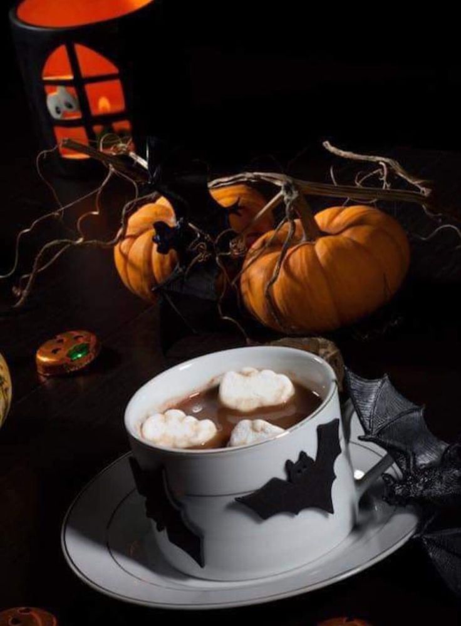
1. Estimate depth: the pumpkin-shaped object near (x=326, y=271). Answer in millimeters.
Looks like 950 mm.
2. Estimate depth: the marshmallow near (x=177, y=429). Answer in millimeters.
Looks like 719 mm.
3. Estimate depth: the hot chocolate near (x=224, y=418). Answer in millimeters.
Looks like 733 mm.
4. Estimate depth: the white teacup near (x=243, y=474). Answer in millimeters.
Looks like 697 mm.
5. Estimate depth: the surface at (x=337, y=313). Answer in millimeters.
Looks like 958 mm.
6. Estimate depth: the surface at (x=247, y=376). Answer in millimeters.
Looks like 746 mm.
